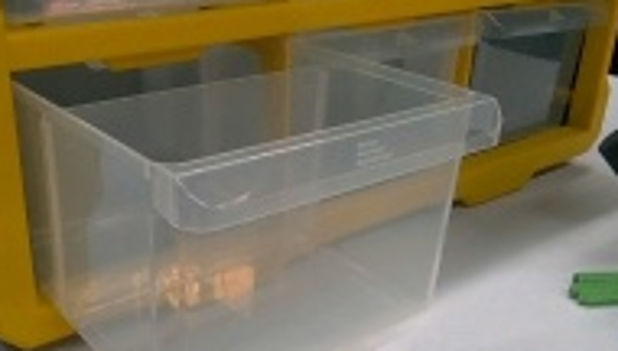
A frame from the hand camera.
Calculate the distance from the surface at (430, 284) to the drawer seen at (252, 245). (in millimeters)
Just about 87 millimeters.
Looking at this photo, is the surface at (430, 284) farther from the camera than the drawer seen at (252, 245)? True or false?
true
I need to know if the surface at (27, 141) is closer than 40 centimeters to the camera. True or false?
true
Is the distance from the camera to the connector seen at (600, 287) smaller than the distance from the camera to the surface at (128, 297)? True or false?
false
